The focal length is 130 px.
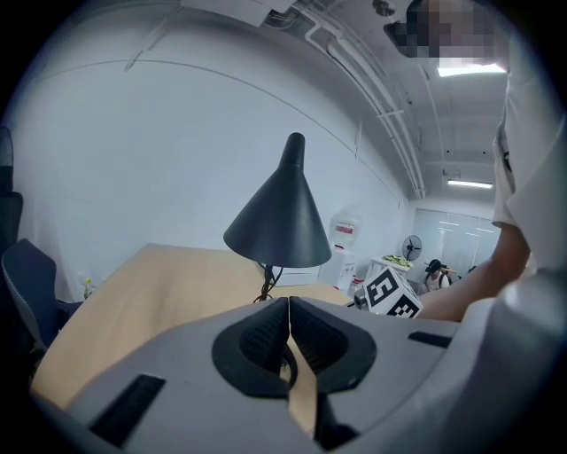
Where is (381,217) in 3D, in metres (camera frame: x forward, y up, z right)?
(2.334, 0.202, 1.938)

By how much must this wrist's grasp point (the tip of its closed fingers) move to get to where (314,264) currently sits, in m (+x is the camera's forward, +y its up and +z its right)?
(0.017, 0.017, 0.021)

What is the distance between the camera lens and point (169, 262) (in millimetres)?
528

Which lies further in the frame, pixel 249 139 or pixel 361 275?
pixel 361 275

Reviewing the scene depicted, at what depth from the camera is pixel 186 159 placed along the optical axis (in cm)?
71.1

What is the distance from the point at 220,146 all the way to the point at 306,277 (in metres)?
1.01

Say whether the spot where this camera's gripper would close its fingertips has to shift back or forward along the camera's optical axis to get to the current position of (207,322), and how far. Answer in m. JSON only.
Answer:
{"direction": "back", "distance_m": 0.050}

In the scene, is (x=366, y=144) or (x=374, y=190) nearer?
(x=366, y=144)

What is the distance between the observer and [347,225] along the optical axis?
137.2cm

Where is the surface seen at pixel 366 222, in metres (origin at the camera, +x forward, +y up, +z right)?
(1.986, 0.092, 1.336)

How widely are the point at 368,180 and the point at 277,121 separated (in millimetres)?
1680

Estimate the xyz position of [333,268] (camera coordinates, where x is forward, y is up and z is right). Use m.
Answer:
(1.378, -0.443, 0.534)

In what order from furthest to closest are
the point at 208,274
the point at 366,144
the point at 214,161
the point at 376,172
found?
the point at 376,172
the point at 366,144
the point at 214,161
the point at 208,274

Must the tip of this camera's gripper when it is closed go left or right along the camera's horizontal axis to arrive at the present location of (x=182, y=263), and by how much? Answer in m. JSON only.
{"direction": "left", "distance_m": 0.518}

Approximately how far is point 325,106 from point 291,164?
1.74m

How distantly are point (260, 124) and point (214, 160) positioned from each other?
483 millimetres

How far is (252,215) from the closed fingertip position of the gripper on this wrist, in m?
0.09

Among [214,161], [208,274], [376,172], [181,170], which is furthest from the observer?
[376,172]

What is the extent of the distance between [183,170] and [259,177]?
54.4 cm

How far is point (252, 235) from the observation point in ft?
0.43

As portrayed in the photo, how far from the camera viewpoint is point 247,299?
446mm

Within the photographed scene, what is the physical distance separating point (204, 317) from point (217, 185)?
0.81 metres

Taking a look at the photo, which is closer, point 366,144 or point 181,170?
point 181,170

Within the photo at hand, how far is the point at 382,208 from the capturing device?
230.5 cm

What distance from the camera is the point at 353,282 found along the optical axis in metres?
1.51

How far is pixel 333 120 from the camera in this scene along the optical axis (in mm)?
1313

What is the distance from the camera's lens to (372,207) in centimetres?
204.8
